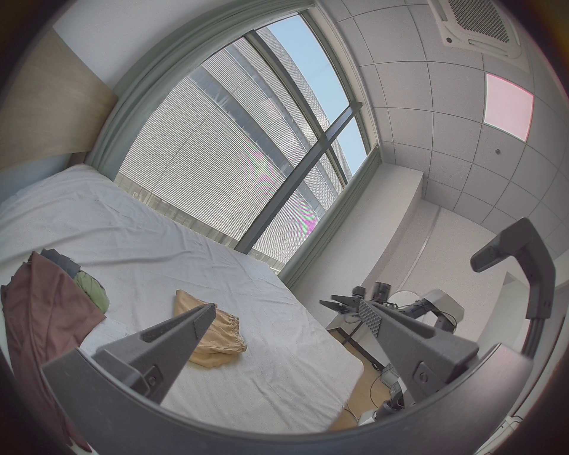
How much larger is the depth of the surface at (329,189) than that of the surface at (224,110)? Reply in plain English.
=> Estimated 1.12 m.
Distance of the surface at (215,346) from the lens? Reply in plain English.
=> Around 0.37 m.
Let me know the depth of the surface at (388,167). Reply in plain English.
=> Depth: 2.37 m.
